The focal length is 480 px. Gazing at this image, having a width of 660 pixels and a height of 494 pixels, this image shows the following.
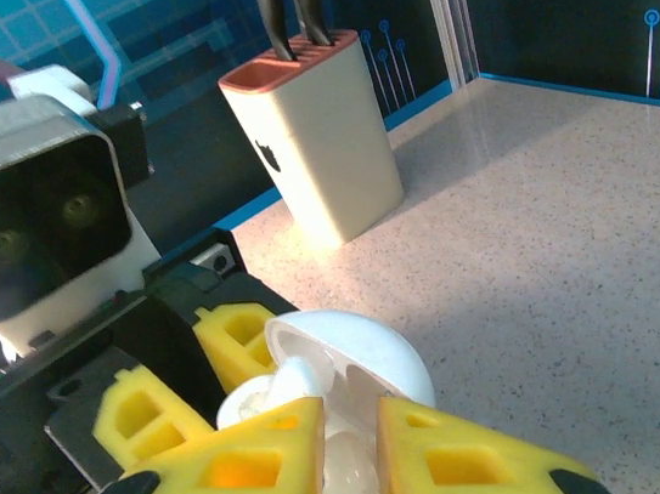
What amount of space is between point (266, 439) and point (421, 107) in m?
0.791

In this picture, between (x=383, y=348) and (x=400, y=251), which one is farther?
(x=400, y=251)

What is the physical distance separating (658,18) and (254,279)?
0.601 metres

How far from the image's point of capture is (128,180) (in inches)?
5.50

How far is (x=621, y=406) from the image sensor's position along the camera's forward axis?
1.000 ft

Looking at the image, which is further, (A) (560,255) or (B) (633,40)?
(B) (633,40)

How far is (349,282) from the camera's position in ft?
1.650

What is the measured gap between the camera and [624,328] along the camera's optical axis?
346mm

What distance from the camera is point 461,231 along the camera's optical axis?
19.61 inches

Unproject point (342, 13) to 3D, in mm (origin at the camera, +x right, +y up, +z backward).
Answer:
(18, 351, -711)

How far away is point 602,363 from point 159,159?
59.0 centimetres

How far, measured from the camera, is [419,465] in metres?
0.064

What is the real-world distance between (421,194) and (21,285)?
0.502 meters

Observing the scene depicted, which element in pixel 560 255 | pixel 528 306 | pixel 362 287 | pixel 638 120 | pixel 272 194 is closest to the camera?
pixel 528 306

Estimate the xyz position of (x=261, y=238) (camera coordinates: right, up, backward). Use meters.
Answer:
(-0.090, 0.011, -0.638)

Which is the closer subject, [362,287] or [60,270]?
[60,270]

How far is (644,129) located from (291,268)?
428mm

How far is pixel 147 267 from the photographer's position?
0.167m

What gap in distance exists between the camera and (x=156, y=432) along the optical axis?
0.114 m

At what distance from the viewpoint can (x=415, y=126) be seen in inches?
28.66

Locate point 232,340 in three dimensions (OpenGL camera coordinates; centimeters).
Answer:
(-2.7, -2.6, -13.4)

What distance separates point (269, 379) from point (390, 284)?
1.219 feet

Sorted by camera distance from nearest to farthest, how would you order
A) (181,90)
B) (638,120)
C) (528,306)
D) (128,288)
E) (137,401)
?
(137,401)
(128,288)
(528,306)
(638,120)
(181,90)
